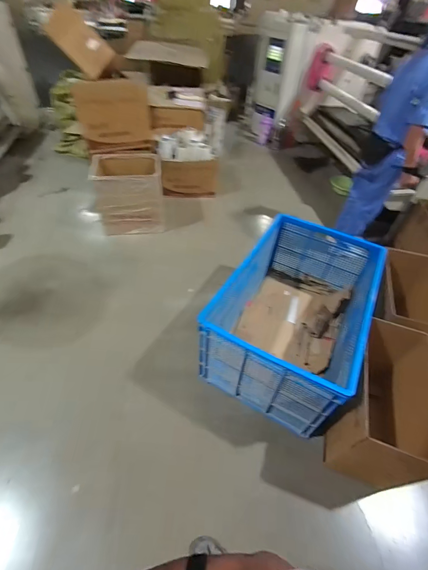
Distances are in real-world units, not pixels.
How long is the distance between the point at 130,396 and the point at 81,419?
0.828 ft

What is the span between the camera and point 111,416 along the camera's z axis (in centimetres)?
145.6

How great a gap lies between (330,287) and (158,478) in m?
1.52

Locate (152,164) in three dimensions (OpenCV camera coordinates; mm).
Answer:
(-487, -956, 2222)

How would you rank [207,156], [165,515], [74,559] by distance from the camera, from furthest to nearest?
[207,156] → [165,515] → [74,559]

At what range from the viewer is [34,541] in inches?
46.63

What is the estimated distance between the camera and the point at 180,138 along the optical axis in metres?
2.61

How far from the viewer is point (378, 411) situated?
1453 millimetres

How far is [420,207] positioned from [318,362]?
1548 millimetres

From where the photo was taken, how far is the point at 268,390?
4.603ft

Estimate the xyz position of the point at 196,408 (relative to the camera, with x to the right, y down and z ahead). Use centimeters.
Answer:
(-9.7, 69.2, 155.8)

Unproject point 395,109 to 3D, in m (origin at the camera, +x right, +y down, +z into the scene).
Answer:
(1.052, -1.018, 1.621)

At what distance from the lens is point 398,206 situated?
2290 mm

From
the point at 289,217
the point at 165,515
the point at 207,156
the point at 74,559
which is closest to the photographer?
the point at 74,559

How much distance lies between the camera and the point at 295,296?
1.95 m

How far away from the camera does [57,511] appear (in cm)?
125.6

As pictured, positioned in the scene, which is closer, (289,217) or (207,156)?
(289,217)

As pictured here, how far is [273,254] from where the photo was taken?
201.4cm

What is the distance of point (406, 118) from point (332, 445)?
1777 mm

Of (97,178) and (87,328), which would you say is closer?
(87,328)

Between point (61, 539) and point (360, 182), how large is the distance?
8.581 feet

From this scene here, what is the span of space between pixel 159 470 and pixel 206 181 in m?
2.24

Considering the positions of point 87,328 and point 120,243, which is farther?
point 120,243
